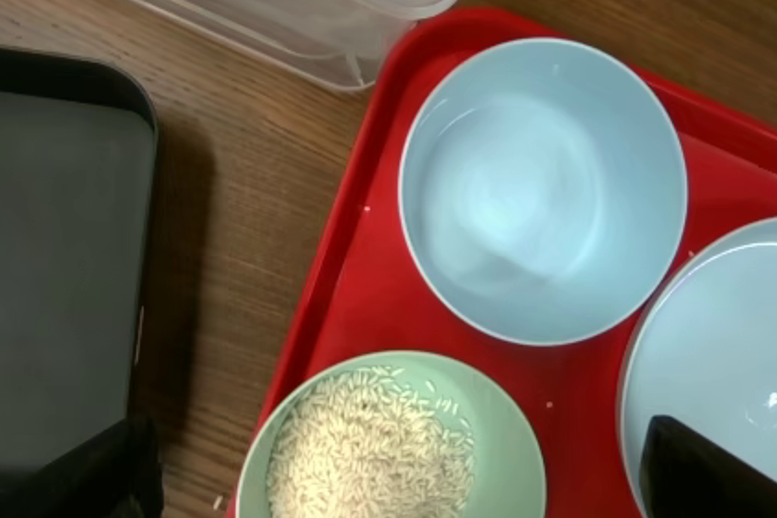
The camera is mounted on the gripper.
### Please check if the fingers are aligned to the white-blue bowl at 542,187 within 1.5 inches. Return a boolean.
False

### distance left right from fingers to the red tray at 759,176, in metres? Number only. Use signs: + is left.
-0.178

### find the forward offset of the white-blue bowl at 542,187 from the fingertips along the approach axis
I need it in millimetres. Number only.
190

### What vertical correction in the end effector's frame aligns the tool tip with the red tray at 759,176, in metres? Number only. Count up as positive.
-0.033

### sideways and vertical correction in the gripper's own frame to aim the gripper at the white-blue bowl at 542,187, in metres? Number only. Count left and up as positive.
-0.063, -0.030

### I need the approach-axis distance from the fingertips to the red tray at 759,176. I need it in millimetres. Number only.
213

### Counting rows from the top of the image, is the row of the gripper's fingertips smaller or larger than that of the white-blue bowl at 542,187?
Larger

